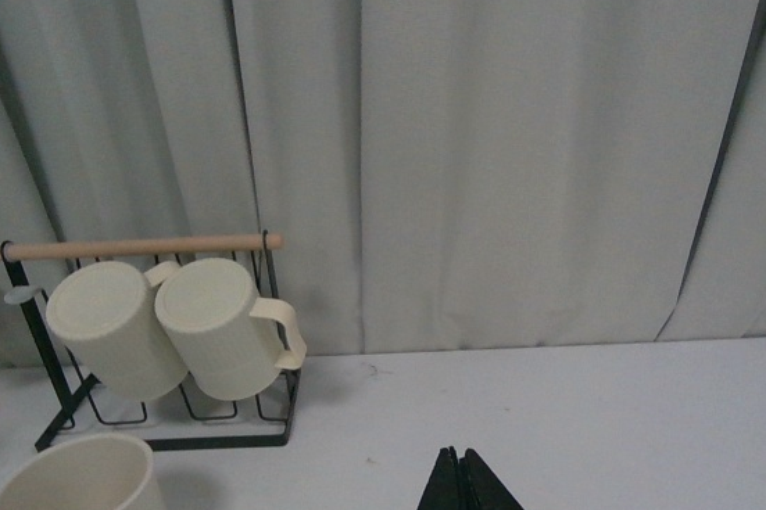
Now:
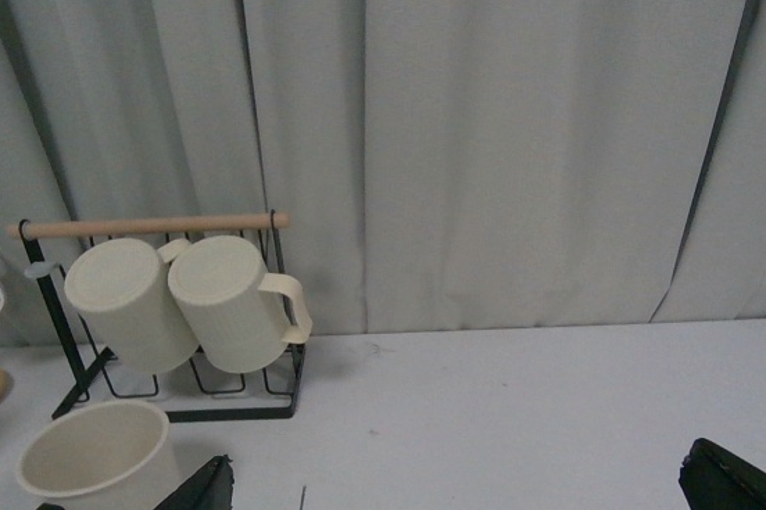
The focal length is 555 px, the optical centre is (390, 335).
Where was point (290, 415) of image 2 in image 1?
[284, 442]
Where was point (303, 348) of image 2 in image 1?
[297, 372]
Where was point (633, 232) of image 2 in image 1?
[639, 249]
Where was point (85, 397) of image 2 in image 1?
[70, 423]
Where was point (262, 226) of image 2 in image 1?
[255, 247]
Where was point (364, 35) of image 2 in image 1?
[359, 49]
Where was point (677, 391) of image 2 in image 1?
[686, 415]
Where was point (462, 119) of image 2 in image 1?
[462, 135]
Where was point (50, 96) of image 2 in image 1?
[33, 112]
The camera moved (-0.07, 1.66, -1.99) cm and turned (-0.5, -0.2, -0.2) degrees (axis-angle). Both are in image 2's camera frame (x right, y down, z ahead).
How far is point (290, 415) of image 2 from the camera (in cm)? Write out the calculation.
In image 1: (284, 442)
Lens distortion: small
Without the rotation = (284, 442) rotated by (0.5, 0.2, 0.2) degrees = (286, 437)
Shift in y = 437 - 415 = 22 px
Pixels from centre = 437 - 335 = 102 px
Depth = (focal length * move down - pixels from centre * move ahead) / shift = (555 * 1.66 - 102 * (-1.99)) / 22 = (921.3 - (-202.98)) / 22 = 1124.28 / 22 = 51.1 cm
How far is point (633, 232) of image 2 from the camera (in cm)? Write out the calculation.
In image 1: (639, 249)
Lens distortion: small
Without the rotation = (639, 249) rotated by (0.5, 0.2, 0.2) degrees = (642, 245)
Shift in y = 245 - 232 = 13 px
Pixels from centre = 245 - 335 = -90 px
Depth = (focal length * move down - pixels from centre * move ahead) / shift = (555 * 1.66 - (-90) * (-1.99)) / 13 = (921.3 - 179.1) / 13 = 742.2 / 13 = 57.1 cm
